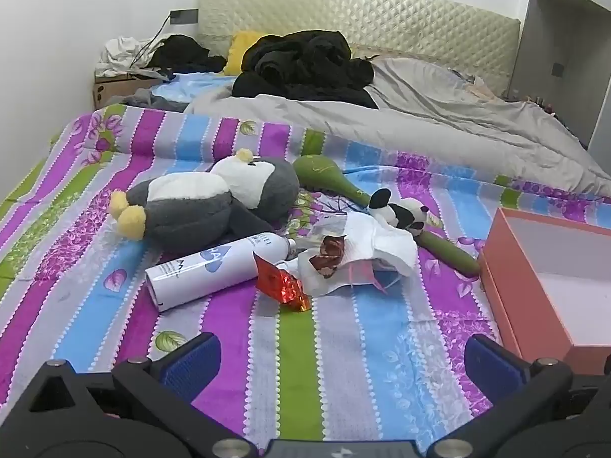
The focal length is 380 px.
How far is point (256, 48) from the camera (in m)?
1.225
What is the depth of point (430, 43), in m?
1.813
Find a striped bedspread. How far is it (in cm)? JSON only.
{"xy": [47, 282], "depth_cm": 43.1}
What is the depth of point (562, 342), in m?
0.341
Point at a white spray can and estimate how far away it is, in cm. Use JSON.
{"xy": [183, 280], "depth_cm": 45.3}
